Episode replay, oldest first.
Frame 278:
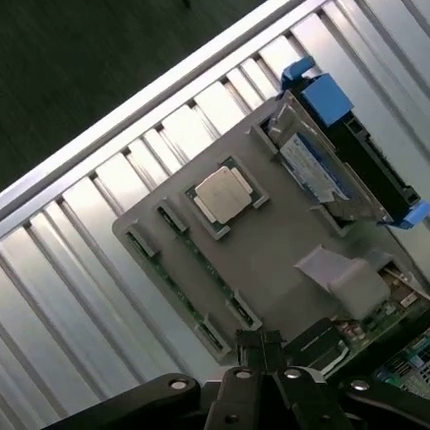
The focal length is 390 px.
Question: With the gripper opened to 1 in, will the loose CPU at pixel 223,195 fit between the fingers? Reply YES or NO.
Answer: NO.

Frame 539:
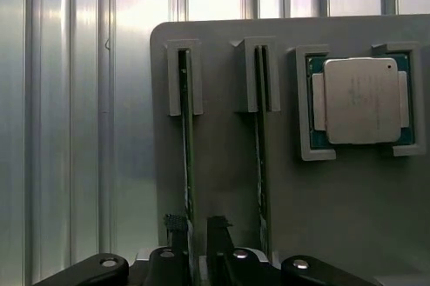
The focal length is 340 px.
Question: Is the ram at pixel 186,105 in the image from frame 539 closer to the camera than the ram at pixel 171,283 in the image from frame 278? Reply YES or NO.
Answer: YES.

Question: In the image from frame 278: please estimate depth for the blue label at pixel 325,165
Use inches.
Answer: 10 in.

